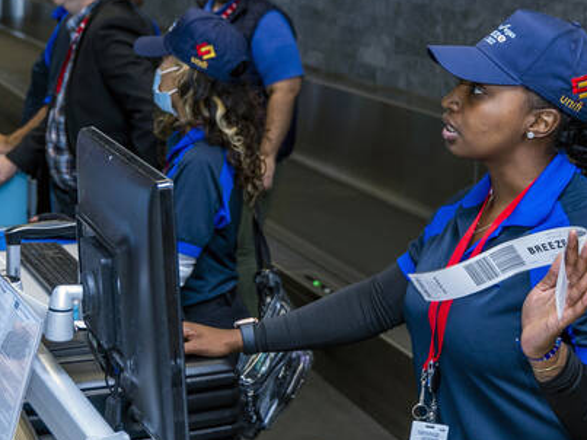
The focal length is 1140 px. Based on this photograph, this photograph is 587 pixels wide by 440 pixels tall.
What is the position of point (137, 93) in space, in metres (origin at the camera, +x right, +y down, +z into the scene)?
(-0.49, -0.39, 3.51)

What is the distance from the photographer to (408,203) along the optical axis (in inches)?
255

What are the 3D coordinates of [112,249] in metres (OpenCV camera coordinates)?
(-0.24, 0.04, 1.51)

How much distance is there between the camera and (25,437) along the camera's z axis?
1.52 m

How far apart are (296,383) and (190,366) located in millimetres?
289

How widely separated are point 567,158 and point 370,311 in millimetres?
457

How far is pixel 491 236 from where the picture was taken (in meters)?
1.88

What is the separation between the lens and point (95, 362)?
238cm

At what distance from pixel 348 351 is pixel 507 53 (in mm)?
2774

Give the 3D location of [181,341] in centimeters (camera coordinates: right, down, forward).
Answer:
(-14, 14, 138)

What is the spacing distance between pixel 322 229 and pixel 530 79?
13.4 ft

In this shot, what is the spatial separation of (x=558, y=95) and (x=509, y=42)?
11cm

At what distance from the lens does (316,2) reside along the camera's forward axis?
7859 millimetres

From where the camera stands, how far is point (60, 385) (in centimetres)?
135

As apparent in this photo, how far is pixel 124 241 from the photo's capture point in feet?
4.78

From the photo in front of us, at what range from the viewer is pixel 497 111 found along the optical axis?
1.89m

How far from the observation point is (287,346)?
214 cm

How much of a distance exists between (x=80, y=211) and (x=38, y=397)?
0.37m
